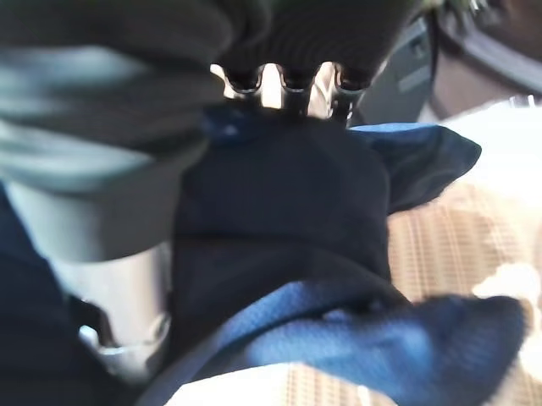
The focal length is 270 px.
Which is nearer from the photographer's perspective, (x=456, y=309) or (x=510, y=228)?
(x=456, y=309)

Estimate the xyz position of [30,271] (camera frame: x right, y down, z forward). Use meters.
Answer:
(-0.083, 0.021, 0.098)

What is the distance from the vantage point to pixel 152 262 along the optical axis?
0.075m

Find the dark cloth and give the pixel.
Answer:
(279, 212)

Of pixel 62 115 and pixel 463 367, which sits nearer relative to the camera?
pixel 62 115

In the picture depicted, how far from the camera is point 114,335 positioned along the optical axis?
0.088 meters

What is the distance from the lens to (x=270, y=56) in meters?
0.071

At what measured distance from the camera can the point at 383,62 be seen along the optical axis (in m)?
0.083

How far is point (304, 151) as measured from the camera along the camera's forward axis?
117mm

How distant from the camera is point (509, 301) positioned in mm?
94

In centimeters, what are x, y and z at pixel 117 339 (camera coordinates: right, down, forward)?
(-4.7, 4.1, 8.9)

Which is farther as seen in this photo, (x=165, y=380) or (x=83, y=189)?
(x=165, y=380)

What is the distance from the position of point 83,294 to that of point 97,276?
1.2 centimetres

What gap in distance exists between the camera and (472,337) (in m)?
0.079

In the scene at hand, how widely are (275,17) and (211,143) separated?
0.059 meters

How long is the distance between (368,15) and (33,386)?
0.153 m

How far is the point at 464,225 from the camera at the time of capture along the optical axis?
243mm

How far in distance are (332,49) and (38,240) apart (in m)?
0.087
